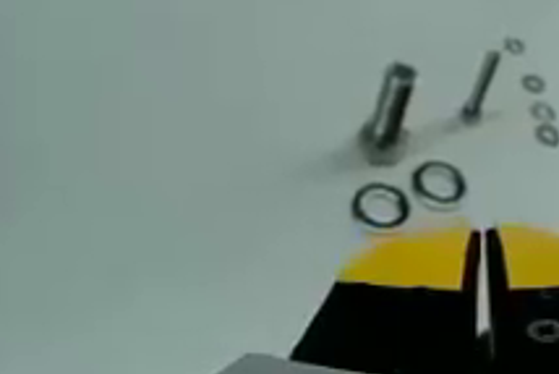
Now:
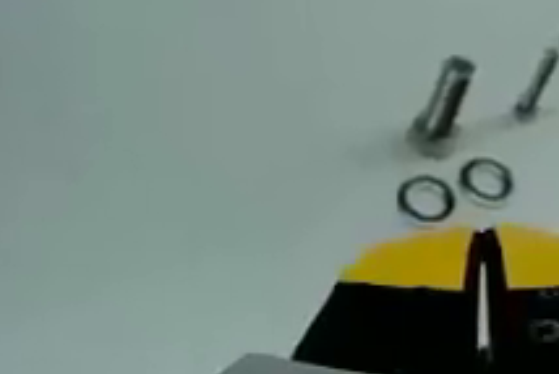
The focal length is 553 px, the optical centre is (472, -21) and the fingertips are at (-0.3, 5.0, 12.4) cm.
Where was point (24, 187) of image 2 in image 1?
out of view
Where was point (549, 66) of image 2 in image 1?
[492, 67]
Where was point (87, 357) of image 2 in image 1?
out of view
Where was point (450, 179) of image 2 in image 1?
[403, 185]
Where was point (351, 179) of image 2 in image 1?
[301, 194]
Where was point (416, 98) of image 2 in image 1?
[360, 107]
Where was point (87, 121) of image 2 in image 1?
[40, 154]
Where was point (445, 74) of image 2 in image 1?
[388, 81]
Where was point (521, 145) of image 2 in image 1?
[469, 147]
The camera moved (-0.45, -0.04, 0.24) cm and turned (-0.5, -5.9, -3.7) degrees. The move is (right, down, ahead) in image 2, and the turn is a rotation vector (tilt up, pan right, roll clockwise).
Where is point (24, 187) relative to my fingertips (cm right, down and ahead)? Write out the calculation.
In image 1: out of view, so can't triangulate
Depth by eye ≈ 21.3 cm
Right of the camera ≈ -24.6 cm
Down from the camera ≈ 11.4 cm
From the fingertips = (right, down, depth) − fingertips = (-24.6, 11.4, 21.3) − (-0.3, 5.0, 12.4) = (-24.3, 6.4, 8.9) cm
Would closing now pinch that exact spot? no
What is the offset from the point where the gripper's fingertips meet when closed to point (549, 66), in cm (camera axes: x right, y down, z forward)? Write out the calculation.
In image 1: (492, 67)
Lens distortion: small
With the camera's turn undone = (492, 67) rotated by (0.5, 5.9, 3.7) degrees = (544, 66)
Disparity in x = 544 − 549 = -5 px, too small to triangulate
Depth by eye ≈ 36.5 cm
Right of the camera = (x − centre x) × depth ÷ focal length = (549 − 472) × 36.5 ÷ 553 = 5.1 cm
Down from the camera = (y − centre y) × depth ÷ focal length = (66 − (-21)) × 36.5 ÷ 553 = 5.7 cm
From the fingertips = (right, down, depth) − fingertips = (5.1, 5.7, 36.5) − (-0.3, 5.0, 12.4) = (5.4, 0.7, 24.1) cm
Would closing now pinch that exact spot? no
